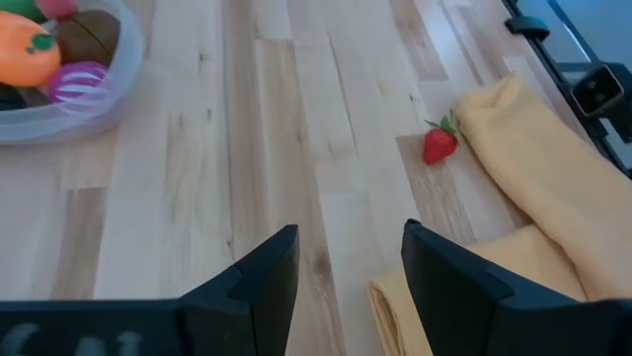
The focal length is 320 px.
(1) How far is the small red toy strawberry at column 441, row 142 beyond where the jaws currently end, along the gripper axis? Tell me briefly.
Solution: 0.196 m or so.
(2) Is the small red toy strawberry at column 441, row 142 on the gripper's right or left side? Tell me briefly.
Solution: Right!
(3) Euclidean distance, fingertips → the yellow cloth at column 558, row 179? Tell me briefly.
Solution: The yellow cloth at column 558, row 179 is 0.292 m away.
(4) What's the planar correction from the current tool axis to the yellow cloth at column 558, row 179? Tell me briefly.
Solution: Move 0.217 m right and 0.046 m down.
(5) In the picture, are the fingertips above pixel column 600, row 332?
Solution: Yes.
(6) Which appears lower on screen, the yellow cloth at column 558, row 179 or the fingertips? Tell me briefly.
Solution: The fingertips are lower in the shot.
